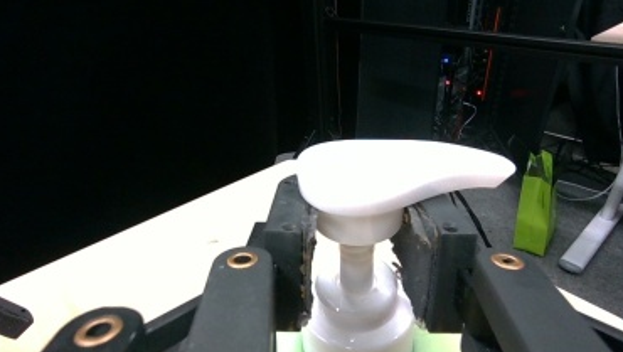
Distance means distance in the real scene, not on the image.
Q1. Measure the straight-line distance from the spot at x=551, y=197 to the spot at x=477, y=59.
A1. approx. 893 millimetres

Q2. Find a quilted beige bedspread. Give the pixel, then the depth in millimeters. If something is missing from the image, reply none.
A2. none

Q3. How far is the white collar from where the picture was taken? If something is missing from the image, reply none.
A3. approx. 111 millimetres

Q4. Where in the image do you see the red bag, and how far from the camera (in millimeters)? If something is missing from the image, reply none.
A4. none

